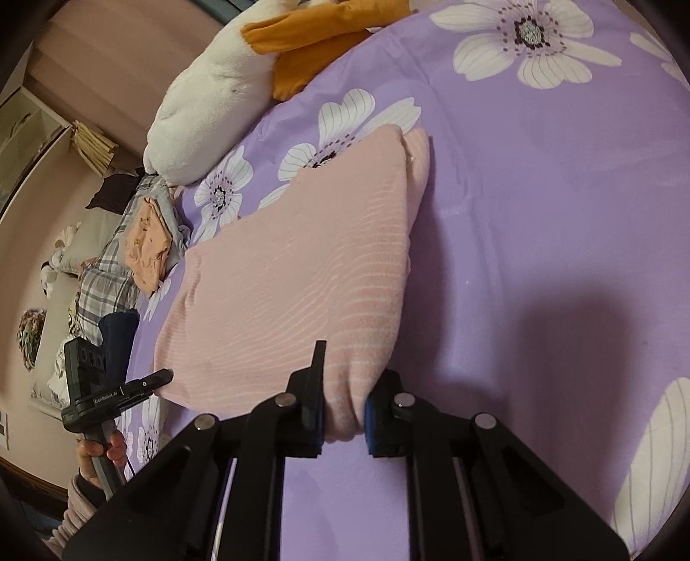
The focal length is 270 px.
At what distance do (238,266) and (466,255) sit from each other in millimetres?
241

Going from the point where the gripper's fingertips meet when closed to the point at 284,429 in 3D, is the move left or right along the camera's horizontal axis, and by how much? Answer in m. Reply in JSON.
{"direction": "left", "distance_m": 0.020}

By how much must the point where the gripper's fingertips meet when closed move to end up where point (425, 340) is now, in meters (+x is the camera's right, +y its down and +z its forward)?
(0.041, -0.006, 0.003)

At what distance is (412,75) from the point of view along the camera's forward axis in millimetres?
243

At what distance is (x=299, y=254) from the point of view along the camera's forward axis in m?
0.212

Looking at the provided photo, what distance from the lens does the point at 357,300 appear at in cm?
11.9

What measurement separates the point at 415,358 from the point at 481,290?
0.163 feet

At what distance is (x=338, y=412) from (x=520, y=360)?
0.275 feet

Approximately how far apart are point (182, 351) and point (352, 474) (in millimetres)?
275

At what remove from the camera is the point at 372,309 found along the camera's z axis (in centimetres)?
11.1

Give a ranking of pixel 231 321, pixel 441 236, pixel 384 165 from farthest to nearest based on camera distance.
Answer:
pixel 231 321
pixel 384 165
pixel 441 236

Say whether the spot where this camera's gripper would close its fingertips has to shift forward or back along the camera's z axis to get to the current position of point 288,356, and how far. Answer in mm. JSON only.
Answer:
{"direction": "forward", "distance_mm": 42}

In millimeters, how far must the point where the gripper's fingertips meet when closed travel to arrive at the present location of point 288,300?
80

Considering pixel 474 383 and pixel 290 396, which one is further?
pixel 474 383

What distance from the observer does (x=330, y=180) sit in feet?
0.778

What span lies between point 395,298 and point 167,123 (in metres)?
0.531

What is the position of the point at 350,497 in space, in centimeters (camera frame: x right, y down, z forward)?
(0.2, 12.0, 11.1)

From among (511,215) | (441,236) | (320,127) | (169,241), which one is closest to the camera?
(511,215)

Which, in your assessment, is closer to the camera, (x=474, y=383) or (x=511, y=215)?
(x=474, y=383)

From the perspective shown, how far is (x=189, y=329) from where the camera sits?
0.300 metres

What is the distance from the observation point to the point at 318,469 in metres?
0.131

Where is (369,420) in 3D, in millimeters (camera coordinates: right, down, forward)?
(7, 44, 76)

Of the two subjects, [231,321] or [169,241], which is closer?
[231,321]

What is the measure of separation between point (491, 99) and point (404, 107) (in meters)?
0.103

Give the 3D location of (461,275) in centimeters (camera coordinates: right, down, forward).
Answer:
(6.3, -0.3, 13.5)

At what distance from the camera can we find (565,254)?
0.100 meters

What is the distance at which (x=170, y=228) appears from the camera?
52.9cm
